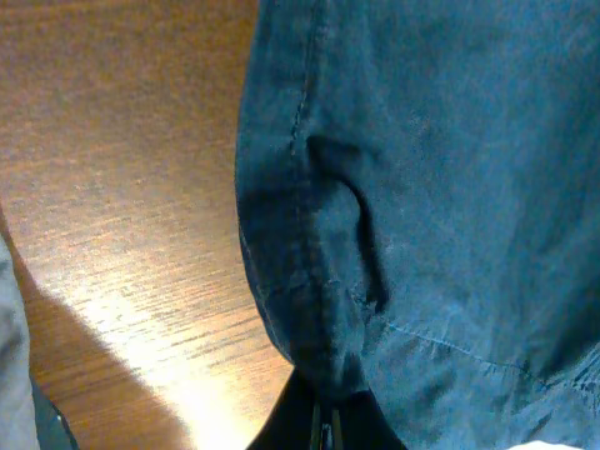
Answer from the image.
[request] What's the range from the camera to pixel (310, 388)? Round it.
[reply] 7cm
[request] What's the range from the camera to pixel (15, 269)? Round it.
[reply] 18cm
[request] What's the range from the camera to pixel (531, 176)? Round it.
[reply] 20cm
[request] What's the range from the camera to pixel (450, 274)? Round it.
[reply] 21cm
